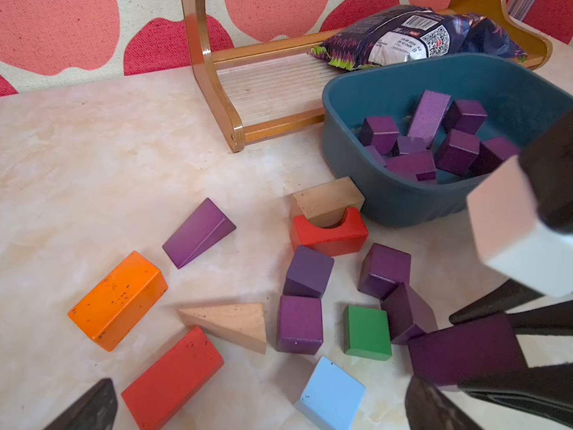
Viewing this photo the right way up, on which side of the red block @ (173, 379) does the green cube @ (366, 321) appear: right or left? right
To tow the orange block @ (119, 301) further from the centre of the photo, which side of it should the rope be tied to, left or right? left
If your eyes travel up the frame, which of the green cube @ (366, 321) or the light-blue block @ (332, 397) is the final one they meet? the green cube
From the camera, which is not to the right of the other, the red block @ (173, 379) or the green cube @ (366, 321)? the red block
